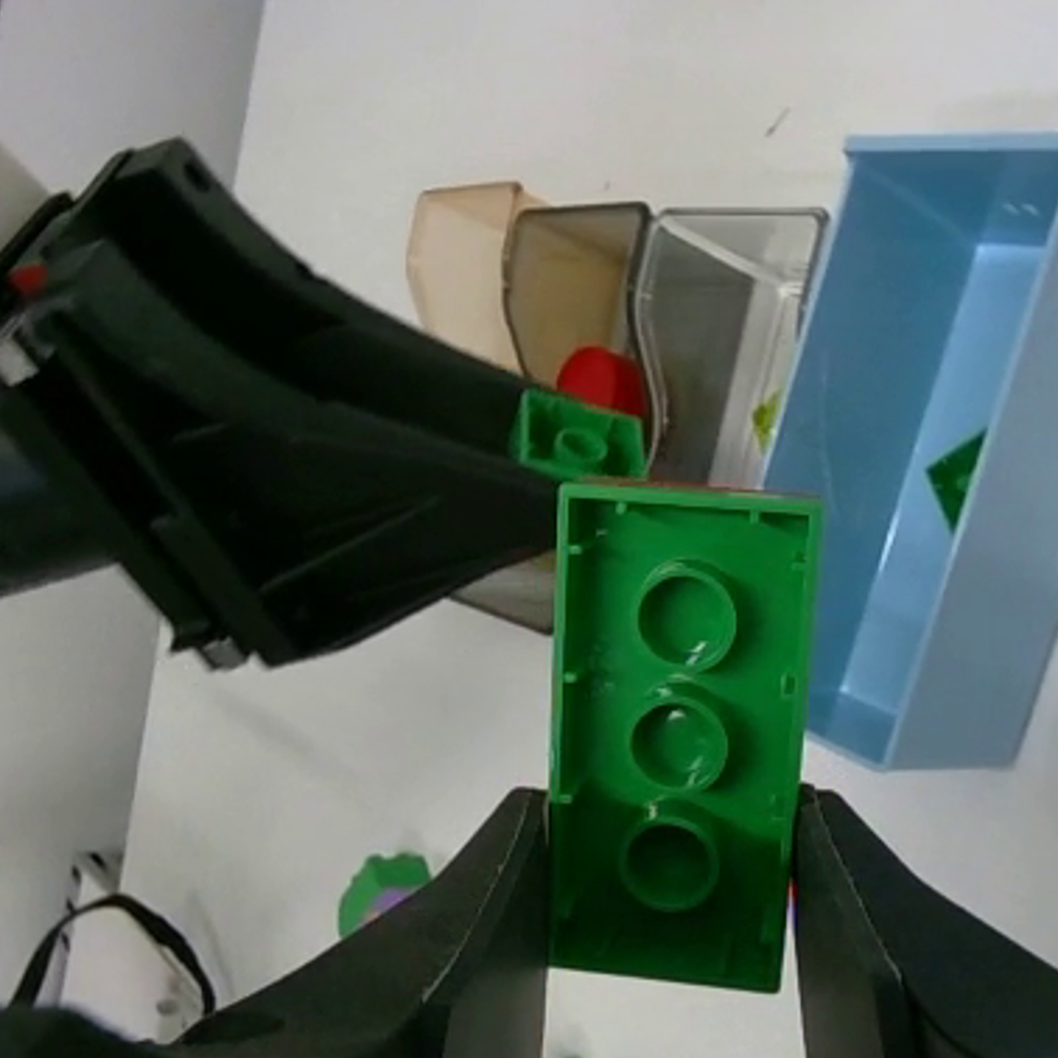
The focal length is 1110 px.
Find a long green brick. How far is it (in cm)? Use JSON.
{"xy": [681, 723], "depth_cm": 13.6}
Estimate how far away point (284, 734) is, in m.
0.69
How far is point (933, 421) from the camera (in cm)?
37.0
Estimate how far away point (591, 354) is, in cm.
44.8
